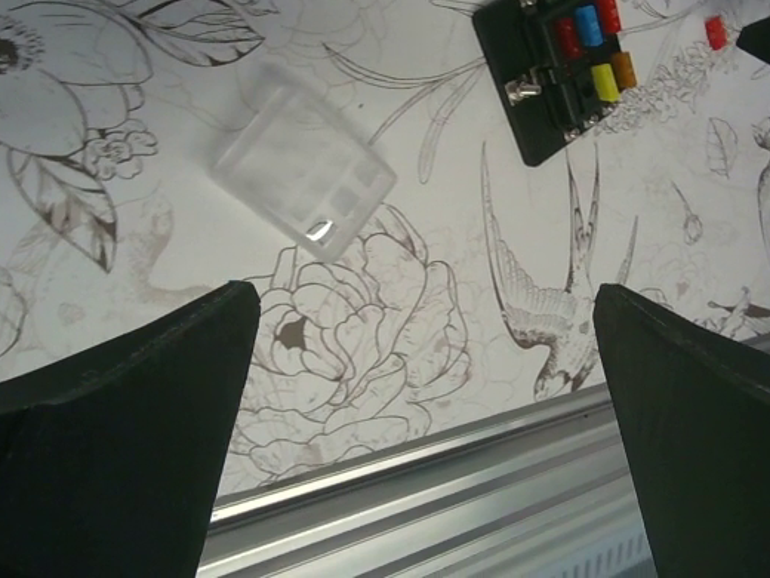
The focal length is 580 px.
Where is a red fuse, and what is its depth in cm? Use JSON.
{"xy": [606, 6], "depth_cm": 28.0}
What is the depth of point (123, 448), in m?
0.09
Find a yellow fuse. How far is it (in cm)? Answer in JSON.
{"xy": [603, 77], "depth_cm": 29.0}
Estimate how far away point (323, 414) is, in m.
0.28
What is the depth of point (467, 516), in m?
0.34
